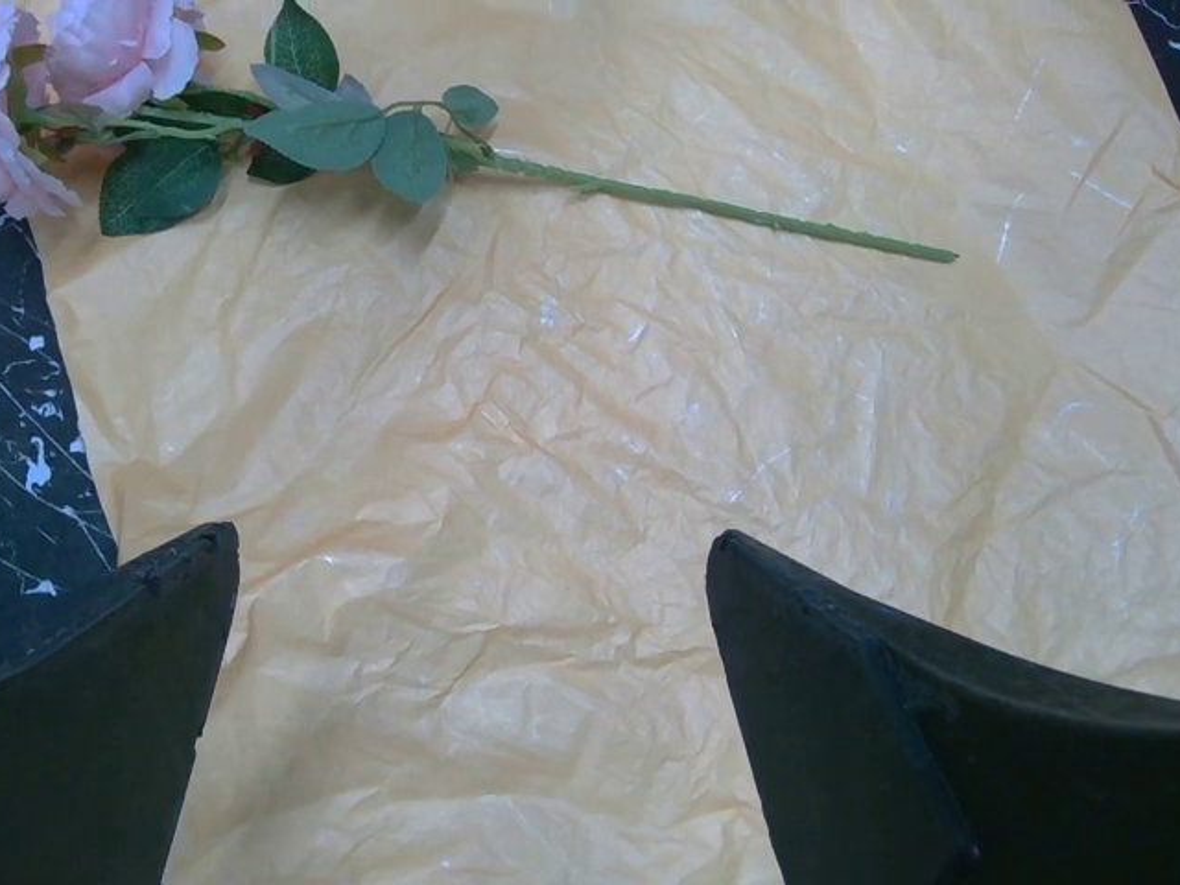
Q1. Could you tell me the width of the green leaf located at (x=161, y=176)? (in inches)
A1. 1.9

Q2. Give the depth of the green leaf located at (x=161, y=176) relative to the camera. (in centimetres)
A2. 33.8

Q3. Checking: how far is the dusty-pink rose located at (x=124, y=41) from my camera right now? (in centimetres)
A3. 30.7

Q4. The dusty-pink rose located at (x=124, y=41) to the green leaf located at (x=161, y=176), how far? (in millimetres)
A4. 52

